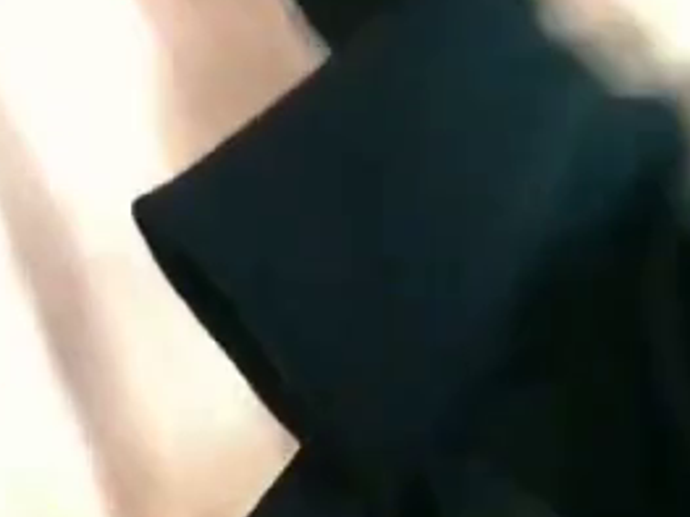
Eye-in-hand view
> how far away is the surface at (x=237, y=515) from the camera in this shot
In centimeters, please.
18.3 cm
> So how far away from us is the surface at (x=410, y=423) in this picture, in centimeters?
10.5 cm
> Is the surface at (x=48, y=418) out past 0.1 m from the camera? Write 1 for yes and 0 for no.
1
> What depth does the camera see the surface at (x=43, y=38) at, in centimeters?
20.2 cm
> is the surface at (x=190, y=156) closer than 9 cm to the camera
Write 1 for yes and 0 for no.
0
